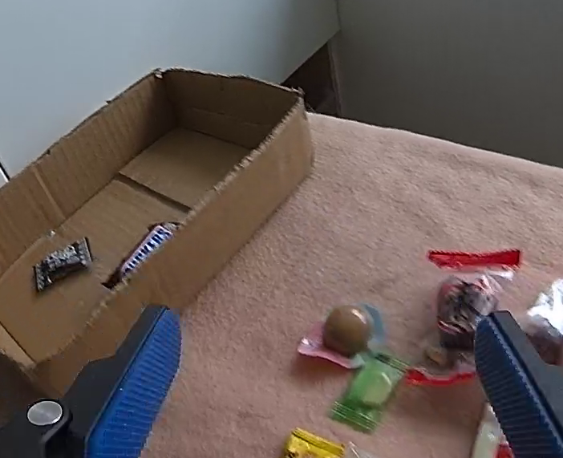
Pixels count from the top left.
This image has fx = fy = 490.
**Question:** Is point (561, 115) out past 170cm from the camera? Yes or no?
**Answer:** no

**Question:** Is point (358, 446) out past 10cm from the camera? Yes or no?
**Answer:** yes

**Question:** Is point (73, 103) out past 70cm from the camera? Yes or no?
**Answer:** no

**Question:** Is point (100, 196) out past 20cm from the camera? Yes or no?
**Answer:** yes

